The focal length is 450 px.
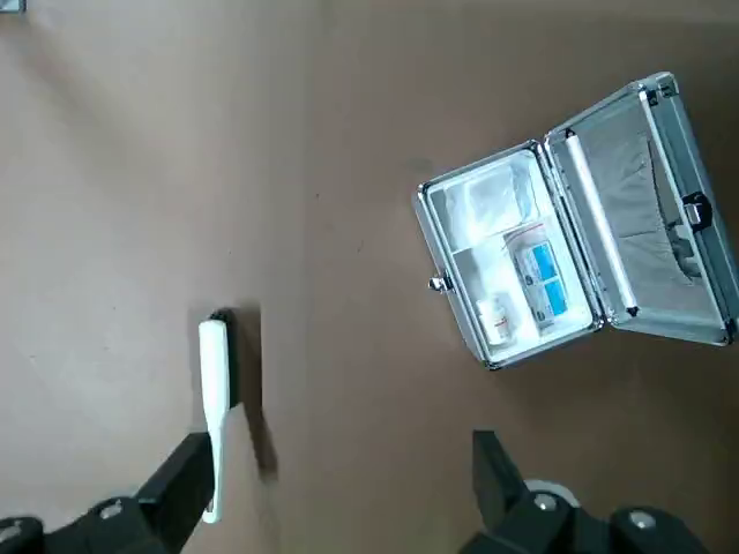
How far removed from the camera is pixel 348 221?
0.664 meters

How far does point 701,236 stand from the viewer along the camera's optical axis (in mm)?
390

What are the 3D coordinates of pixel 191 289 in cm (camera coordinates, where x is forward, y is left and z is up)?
(67.1, 27.1, -1.5)

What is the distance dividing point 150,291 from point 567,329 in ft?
1.946

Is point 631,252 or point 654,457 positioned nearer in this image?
point 631,252

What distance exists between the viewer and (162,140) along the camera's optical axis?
0.658 metres

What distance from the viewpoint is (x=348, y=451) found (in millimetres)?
685

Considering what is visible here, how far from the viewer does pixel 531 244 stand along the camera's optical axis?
574 millimetres

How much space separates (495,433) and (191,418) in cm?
46.8

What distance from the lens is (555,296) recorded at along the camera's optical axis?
1.894 ft

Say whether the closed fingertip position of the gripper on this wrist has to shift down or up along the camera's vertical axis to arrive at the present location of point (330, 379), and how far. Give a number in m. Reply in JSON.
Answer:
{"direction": "down", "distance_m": 0.097}

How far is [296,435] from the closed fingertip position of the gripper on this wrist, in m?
0.570

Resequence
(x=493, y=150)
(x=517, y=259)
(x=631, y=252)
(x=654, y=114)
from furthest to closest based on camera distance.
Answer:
(x=493, y=150), (x=517, y=259), (x=631, y=252), (x=654, y=114)

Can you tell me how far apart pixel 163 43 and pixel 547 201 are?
1.933 feet

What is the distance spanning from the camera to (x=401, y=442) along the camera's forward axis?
68.3 cm

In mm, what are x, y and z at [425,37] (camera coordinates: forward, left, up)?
(647, -79, 352)

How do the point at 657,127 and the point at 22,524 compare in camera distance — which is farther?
the point at 657,127

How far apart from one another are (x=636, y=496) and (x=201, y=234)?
2.553ft

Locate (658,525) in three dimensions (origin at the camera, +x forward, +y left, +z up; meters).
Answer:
(0.087, -0.056, -0.048)

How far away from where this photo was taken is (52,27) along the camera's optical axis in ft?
2.132

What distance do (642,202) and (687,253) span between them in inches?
2.72

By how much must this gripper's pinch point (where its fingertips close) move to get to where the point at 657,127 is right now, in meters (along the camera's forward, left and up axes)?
(0.232, -0.259, 0.187)

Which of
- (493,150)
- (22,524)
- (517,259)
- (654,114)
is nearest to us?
(22,524)

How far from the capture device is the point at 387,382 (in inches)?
26.69

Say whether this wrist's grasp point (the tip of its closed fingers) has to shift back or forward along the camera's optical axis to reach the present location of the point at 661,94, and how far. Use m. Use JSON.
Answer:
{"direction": "forward", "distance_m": 0.227}

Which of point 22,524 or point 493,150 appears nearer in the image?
point 22,524

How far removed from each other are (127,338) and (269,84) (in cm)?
43.7
